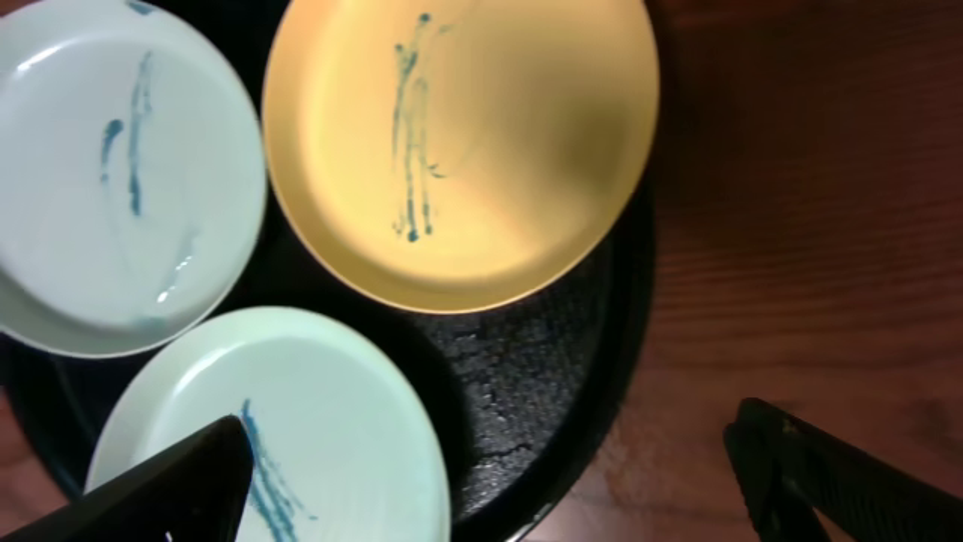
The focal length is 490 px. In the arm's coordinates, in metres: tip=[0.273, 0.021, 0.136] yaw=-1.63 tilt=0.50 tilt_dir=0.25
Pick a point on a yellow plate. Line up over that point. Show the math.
Yellow plate: at (483, 136)
Going straight down, the gripper lands at: (526, 356)
Offset right in the image ~ -0.019 m
Offset up in the image ~ 0.103 m
Image right, in the arm's axes = (cos(yaw), sin(yaw)) = (cos(-1.63), sin(-1.63)) = (-0.059, -0.998)
Image up, in the arm's axes = (-sin(yaw), cos(yaw)) = (0.998, -0.059)
Move = offset right * image right + offset up * image up = -0.019 * (-0.059, -0.998) + 0.103 * (0.998, -0.059) = (0.104, 0.013) m
Goal = tip + move = (0.273, 0.021) + (0.104, 0.013) = (0.377, 0.034) m
Distance to move = sqrt(0.104**2 + 0.013**2) = 0.105 m
Lined up before the move (within 0.02 m)? 0.105 >= 0.02, so no
